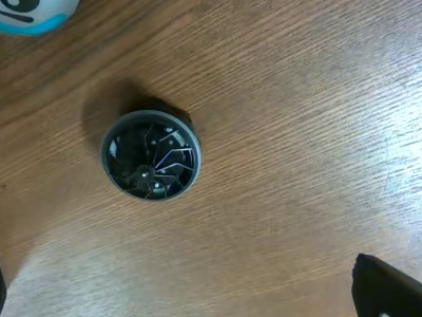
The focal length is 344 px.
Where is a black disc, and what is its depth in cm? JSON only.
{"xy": [150, 157], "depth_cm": 17.4}
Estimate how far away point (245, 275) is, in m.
0.234
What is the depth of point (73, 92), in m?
0.192
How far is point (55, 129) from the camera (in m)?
0.203
